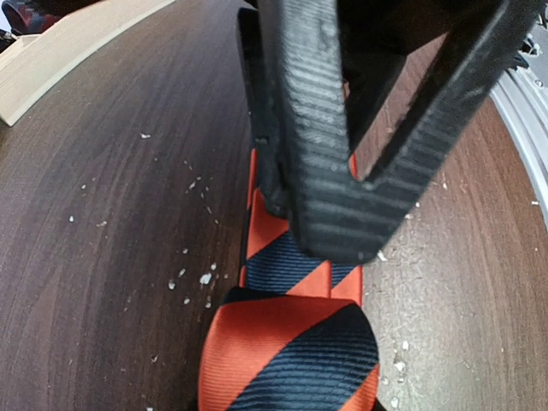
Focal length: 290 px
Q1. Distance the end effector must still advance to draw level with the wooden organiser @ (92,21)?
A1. That'd be 215 millimeters.

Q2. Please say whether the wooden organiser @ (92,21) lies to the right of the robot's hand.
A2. no

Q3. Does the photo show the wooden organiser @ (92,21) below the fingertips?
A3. No.

